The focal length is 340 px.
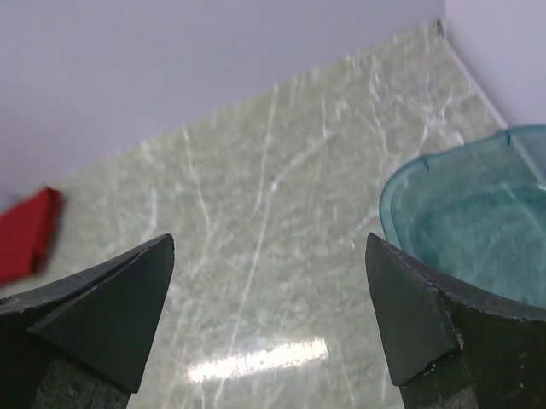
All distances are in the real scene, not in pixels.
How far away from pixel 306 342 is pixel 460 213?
276 millimetres

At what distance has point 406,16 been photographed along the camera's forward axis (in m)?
0.656

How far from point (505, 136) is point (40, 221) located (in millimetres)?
897

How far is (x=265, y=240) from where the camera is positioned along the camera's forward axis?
0.557 meters

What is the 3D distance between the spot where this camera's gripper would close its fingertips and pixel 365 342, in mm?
341

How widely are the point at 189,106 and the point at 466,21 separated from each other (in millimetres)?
573

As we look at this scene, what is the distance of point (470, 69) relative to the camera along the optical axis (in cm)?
60.4

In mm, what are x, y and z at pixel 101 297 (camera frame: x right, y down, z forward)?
(-49, 26, 90)

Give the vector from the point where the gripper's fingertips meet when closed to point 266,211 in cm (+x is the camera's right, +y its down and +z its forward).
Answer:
(-1.8, -0.3, 43.7)

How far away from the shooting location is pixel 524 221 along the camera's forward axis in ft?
1.391

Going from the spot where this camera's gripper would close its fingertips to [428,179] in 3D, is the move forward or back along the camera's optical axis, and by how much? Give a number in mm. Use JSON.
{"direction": "forward", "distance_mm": 296}

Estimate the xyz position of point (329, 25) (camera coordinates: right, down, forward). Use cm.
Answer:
(9.8, -34.7, 65.3)

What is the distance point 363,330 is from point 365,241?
0.124 m

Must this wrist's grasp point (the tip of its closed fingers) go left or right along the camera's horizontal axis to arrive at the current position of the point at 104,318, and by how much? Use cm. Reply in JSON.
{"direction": "left", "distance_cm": 4.3}

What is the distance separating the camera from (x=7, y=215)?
0.815 meters

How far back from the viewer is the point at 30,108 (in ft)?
2.372

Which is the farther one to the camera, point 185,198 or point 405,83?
point 185,198

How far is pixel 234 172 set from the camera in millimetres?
662

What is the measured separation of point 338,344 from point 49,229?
27.68 inches

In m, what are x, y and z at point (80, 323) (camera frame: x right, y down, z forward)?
(-0.049, 0.030, 0.081)

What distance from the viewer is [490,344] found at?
60 mm

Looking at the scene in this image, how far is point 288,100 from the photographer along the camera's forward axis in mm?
704

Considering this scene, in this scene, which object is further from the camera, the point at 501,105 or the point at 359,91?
the point at 359,91

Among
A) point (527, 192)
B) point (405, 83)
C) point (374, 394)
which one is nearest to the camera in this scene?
point (374, 394)

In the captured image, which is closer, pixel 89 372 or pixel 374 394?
pixel 89 372

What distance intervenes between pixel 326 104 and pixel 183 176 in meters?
0.330

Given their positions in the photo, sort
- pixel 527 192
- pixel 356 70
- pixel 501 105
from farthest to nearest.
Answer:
pixel 356 70 → pixel 501 105 → pixel 527 192
